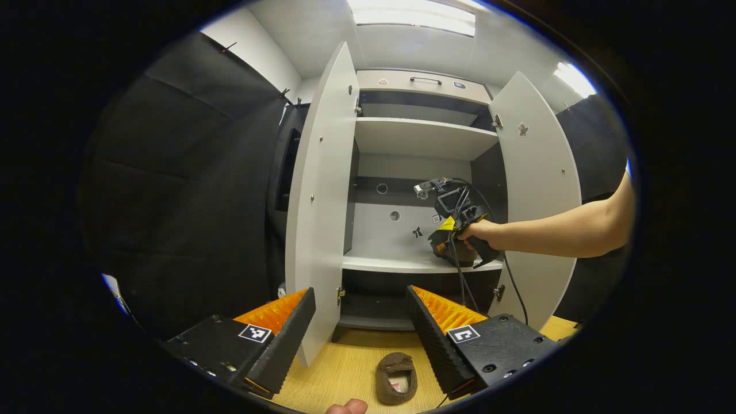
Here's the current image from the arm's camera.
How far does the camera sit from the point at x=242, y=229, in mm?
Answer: around 724 millimetres
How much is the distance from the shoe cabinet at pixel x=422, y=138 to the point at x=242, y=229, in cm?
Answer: around 87.8 centimetres
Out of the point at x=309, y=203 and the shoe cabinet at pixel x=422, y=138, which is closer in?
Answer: the point at x=309, y=203
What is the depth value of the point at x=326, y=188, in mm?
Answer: around 284 millimetres
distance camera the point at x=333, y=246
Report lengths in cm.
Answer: around 34.0 centimetres
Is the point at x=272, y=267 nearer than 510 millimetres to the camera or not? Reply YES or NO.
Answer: NO
